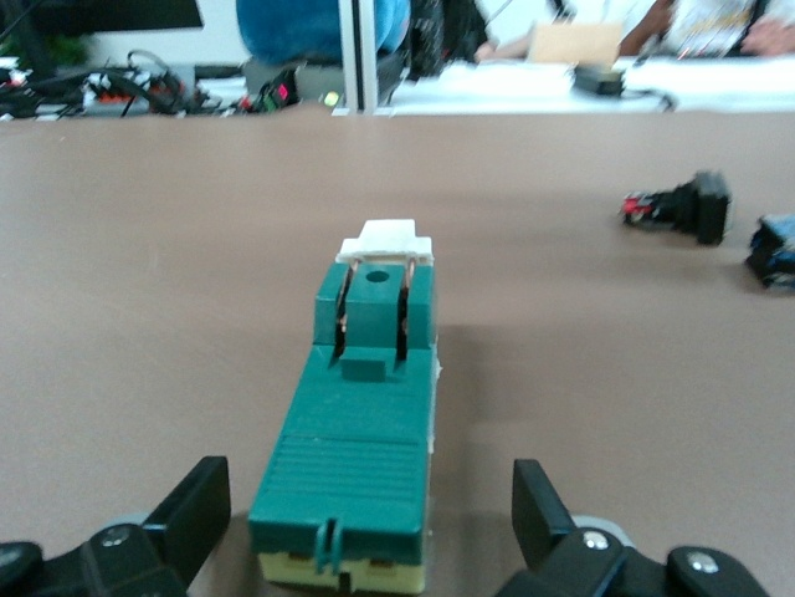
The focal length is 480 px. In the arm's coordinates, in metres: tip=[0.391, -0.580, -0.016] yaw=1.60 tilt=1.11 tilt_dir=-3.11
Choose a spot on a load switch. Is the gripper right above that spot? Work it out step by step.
Load switch: pixel (365, 437)
Spot straight below the gripper: (371, 486)
Offset right in the picture ≈ 0.002 m
Offset up in the picture ≈ -0.013 m, ignoring height (the point only appears above the landing spot because of the viewpoint)
Picture right, in the arm's axes = (cos(yaw), sin(yaw)) = (cos(1.60), sin(1.60)) = (-0.029, 1.000)
Picture up, in the arm's axes = (-sin(yaw), cos(yaw)) = (-1.000, -0.029)
Move = offset right · picture right + offset up · picture up = 0.002 · (-0.029, 1.000) + (-0.013) · (-1.000, -0.029) = (0.013, 0.002) m
Goal = tip + move = (0.391, -0.580) + (0.013, 0.002) = (0.404, -0.578) m
Distance to move = √(0.013² + 0.002²) = 0.013 m
Lined up (within 0.02 m)? 0.013 < 0.02, so yes
